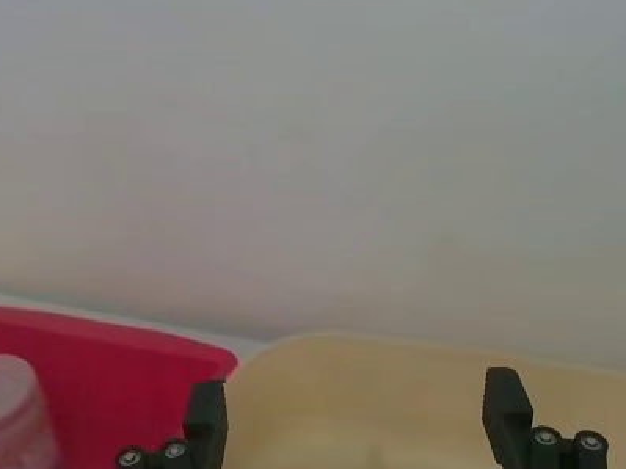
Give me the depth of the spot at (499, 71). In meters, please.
0.321 meters
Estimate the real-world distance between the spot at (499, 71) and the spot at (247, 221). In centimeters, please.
18.3 centimeters
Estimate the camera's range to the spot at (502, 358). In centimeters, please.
32.3 centimeters
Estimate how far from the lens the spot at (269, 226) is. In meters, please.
0.407 meters
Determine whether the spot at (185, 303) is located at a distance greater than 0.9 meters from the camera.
no
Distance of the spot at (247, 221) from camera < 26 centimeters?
no
